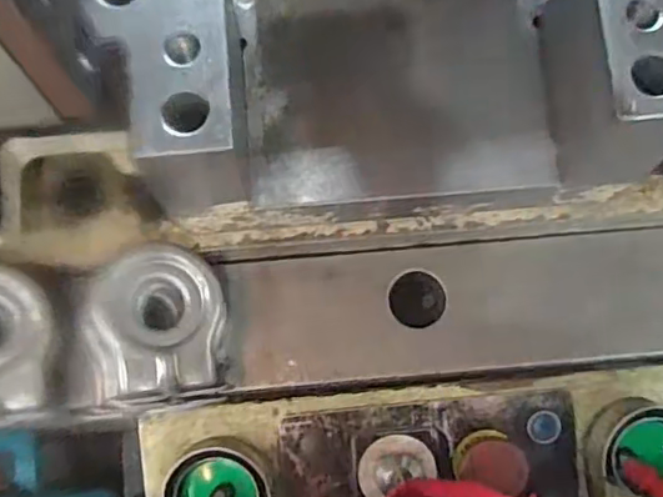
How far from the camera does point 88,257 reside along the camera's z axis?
0.589m

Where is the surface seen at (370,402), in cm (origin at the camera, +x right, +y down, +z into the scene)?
(3.4, 13.5, 59.3)

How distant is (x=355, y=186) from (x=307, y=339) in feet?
0.507

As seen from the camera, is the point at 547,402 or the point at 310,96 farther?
the point at 547,402

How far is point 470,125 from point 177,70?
213 mm

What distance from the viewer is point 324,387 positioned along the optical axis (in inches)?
23.38

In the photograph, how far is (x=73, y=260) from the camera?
0.588 meters

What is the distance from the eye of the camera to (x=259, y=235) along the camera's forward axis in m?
0.587

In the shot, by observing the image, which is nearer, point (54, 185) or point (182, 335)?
point (182, 335)

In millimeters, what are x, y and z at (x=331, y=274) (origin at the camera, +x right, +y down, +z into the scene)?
(0, 24, 611)

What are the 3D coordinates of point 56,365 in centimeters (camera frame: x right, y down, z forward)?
(-22.5, 9.7, 56.5)

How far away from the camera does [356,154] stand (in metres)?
0.517

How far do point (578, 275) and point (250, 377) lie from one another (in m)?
0.297

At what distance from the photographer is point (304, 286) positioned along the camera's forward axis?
1.991 feet

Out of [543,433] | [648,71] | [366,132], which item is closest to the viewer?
[648,71]

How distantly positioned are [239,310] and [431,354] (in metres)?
0.172

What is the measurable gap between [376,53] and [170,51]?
0.163 metres

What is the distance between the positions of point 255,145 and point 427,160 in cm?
12.5

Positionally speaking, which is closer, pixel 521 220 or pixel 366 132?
pixel 366 132

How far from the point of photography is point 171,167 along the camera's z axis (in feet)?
1.867

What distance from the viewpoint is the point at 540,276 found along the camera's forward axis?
60.2 centimetres

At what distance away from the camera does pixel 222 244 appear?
58.9 cm

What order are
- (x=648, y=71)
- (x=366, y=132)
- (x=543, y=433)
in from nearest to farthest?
(x=648, y=71), (x=366, y=132), (x=543, y=433)
